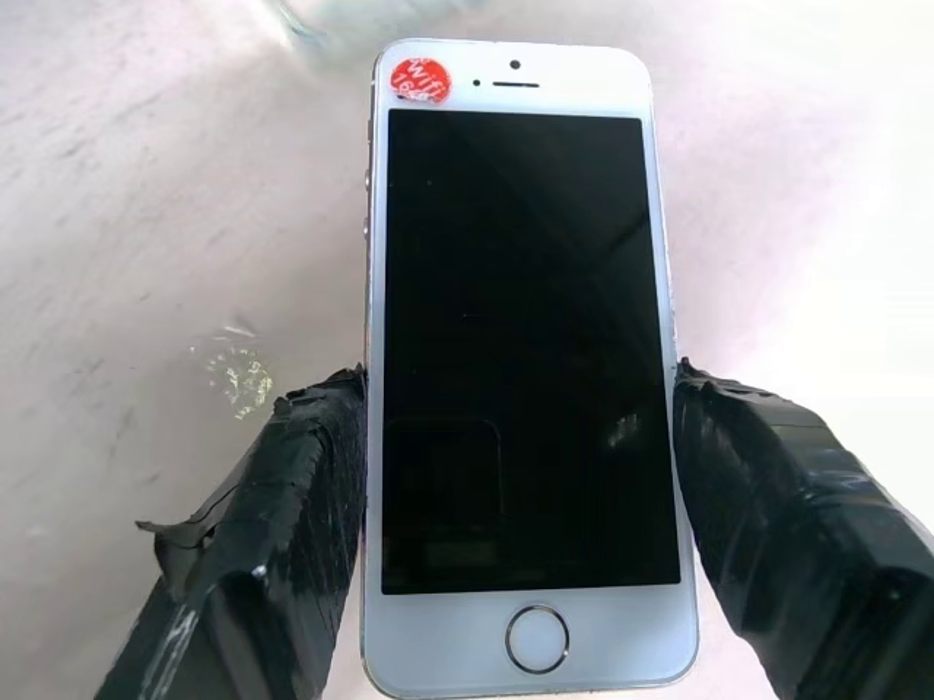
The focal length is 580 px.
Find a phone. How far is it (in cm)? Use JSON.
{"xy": [520, 334], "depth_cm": 9.9}
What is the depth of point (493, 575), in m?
0.089
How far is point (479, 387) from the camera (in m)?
0.096
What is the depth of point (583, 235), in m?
0.105
